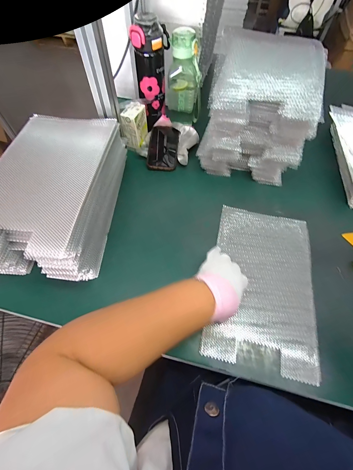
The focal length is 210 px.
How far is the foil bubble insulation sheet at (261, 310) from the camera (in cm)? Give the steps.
Edges: (282, 217), (282, 377)
Real size ≈ 32.8 cm
Size in the image = 377 - 217 = 160 px
Distance from the camera = focal length * real size / size in the image = 210 * 32.8 / 160 = 43.0 cm
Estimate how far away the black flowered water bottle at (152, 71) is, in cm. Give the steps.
Edges: (140, 12), (158, 120)
Real size ≈ 28.7 cm
Size in the image = sqrt((158 - 140)^2 + (120 - 12)^2) = 109 px
Distance from the camera = focal length * real size / size in the image = 210 * 28.7 / 109 = 55.3 cm
